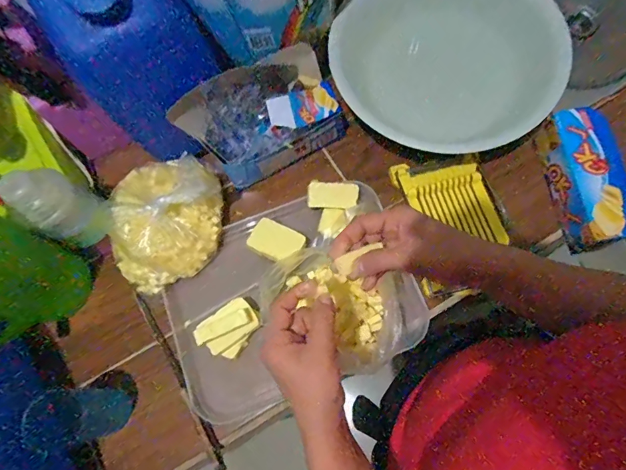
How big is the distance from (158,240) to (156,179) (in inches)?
3.30

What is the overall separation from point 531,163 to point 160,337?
549 millimetres

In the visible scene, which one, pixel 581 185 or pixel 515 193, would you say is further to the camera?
pixel 515 193

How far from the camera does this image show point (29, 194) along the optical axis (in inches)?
18.63

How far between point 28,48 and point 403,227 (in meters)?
0.454

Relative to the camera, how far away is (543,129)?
499 millimetres

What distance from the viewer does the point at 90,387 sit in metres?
0.525

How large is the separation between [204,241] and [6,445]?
302mm

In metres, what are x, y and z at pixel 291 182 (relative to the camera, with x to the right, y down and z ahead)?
(-0.027, -0.075, 0.590)

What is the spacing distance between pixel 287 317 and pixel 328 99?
0.315 metres

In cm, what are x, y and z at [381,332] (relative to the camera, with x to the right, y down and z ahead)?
(8.1, 11.1, 43.6)

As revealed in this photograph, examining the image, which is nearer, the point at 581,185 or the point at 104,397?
the point at 581,185

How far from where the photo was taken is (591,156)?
0.464 meters

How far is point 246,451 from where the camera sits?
1.058 meters

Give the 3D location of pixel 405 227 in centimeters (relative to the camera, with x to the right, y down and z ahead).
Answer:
(8.6, -0.7, 35.4)

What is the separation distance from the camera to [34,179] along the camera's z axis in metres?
0.477

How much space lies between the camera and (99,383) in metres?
0.534

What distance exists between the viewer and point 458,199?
52.1cm

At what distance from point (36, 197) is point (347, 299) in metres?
0.364

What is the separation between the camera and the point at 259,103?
520 millimetres
